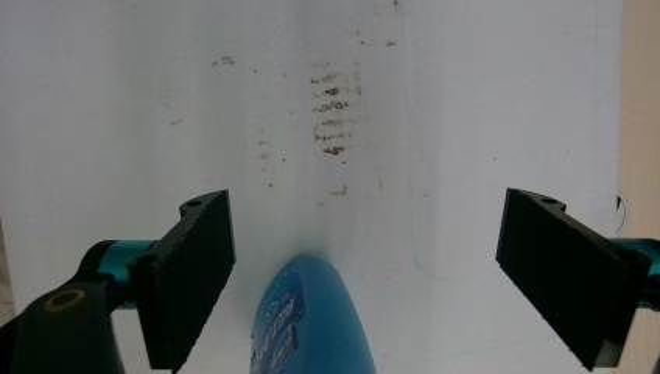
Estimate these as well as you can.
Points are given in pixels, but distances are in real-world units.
Q: Measure the spot at (609,211) to the spot at (372,144), straight line.
A: 23.8 cm
Q: Estimate the distance from the camera to the spot at (498,345).
A: 31.0 cm
Q: How far into the scene is the spot at (396,145), counting from the camera?
A: 27.5 cm
Q: What distance is the spot at (410,321) from the camera at?
A: 29.4 cm
Q: The spot at (372,144) is how far from the camera?
A: 27.2 cm
Q: What's the depth to the spot at (333,342)?
A: 15.6 cm
Q: Relative to the camera, is the spot at (108,92) nearer than the spot at (609,211)?
A: Yes
